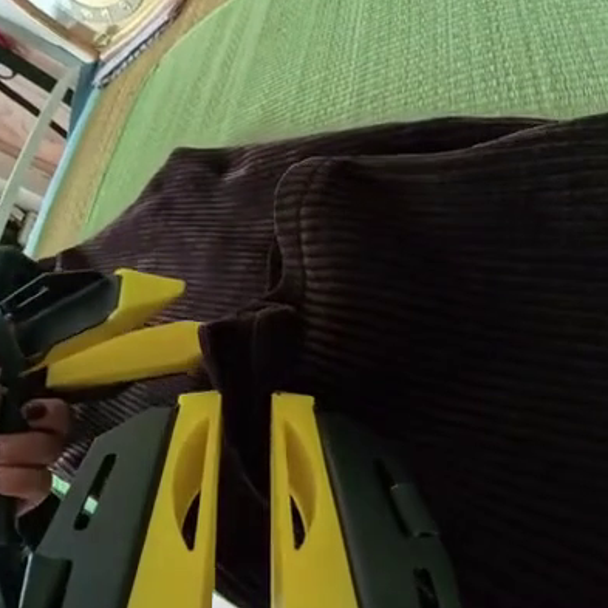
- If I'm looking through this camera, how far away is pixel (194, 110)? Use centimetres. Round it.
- about 61 cm
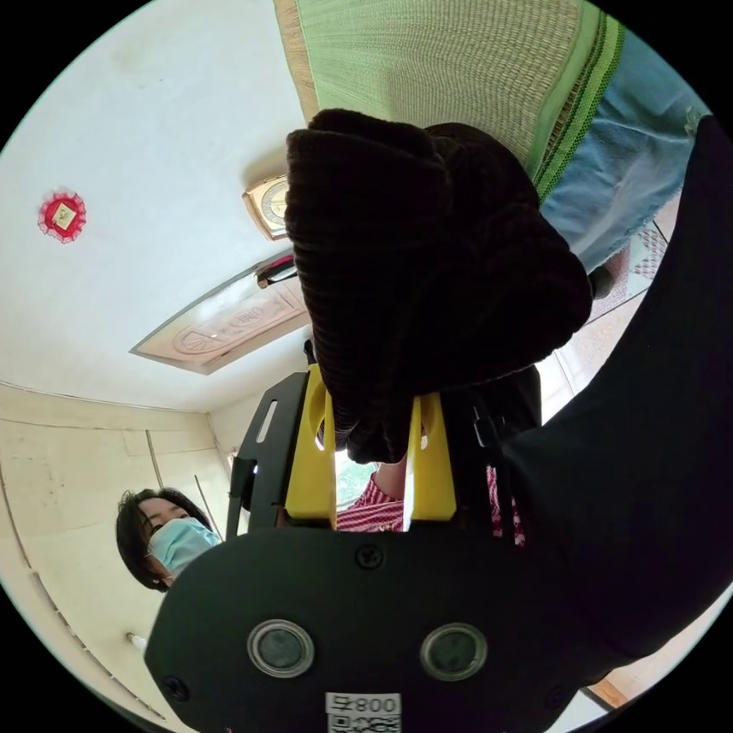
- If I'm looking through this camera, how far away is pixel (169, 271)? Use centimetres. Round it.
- about 123 cm
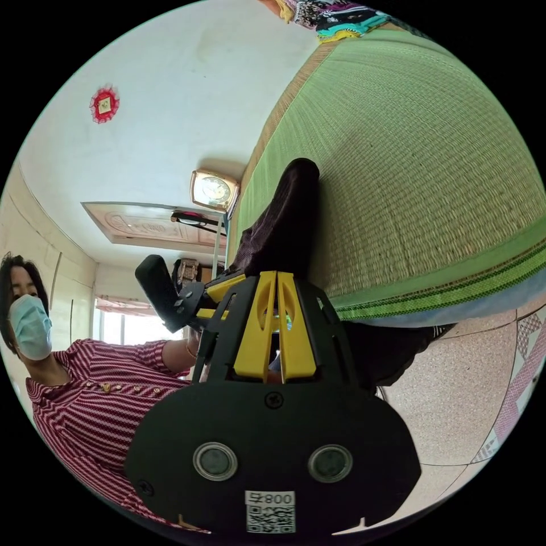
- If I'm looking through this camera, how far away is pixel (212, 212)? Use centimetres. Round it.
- about 167 cm
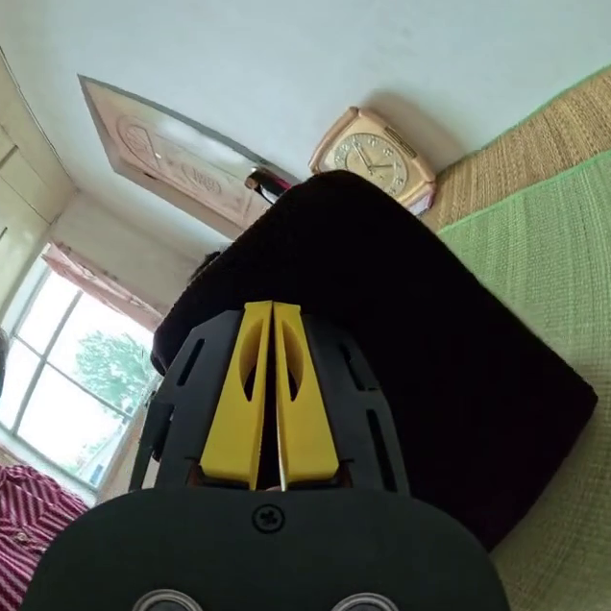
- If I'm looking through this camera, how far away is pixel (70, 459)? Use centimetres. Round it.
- about 286 cm
